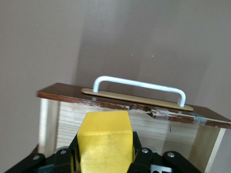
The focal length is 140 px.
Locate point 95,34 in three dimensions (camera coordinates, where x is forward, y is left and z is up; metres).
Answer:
(0.357, 0.054, 0.134)

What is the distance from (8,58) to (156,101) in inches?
15.45

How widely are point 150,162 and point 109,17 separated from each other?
0.338 metres

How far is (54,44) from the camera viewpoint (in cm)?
36.1

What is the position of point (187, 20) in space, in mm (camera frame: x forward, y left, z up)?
(352, -181, 170)

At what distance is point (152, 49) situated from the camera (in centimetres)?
36.8

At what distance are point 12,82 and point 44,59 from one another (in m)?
0.114

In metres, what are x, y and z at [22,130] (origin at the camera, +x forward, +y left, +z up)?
(0.420, 0.286, -0.131)

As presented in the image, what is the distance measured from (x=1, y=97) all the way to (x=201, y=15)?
0.583 metres

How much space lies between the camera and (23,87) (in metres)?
0.386

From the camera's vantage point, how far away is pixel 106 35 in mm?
358

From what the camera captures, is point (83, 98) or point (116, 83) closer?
point (83, 98)

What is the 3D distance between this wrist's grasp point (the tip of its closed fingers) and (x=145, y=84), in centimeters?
11.7

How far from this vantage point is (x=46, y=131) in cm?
24.0

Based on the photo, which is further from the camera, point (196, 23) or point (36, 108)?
point (36, 108)

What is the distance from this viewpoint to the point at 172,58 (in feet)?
1.234

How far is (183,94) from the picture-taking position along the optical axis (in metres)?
0.246

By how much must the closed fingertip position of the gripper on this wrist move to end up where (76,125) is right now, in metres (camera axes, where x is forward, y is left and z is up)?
(0.126, 0.072, -0.020)

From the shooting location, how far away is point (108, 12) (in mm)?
344

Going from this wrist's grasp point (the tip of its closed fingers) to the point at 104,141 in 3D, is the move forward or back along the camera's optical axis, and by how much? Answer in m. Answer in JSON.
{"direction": "back", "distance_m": 0.043}

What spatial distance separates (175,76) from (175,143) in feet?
0.583

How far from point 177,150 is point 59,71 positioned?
351mm

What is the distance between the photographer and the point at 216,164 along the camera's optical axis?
466mm

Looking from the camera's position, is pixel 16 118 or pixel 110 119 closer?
pixel 110 119

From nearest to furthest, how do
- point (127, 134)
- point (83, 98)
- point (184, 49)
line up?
point (127, 134), point (83, 98), point (184, 49)

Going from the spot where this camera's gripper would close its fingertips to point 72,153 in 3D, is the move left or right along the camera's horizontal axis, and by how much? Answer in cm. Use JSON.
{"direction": "left", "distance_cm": 2.6}

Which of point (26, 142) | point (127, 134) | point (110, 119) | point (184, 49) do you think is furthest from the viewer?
point (26, 142)
